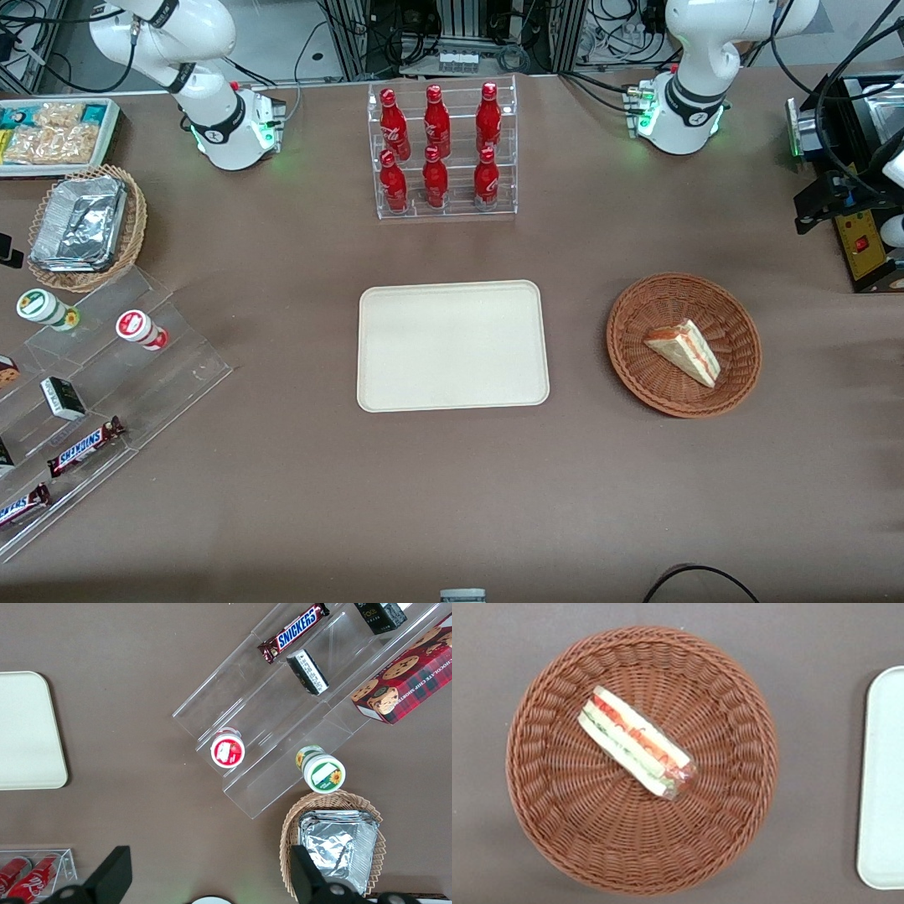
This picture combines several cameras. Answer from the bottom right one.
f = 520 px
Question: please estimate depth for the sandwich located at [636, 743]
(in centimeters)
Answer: 51.1cm

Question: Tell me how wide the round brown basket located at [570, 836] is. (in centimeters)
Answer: 29.1cm

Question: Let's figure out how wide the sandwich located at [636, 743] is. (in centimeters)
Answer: 5.0cm

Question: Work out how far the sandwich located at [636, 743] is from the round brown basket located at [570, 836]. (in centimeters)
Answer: 15.9cm

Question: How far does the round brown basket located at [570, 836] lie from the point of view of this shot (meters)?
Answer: 0.611m

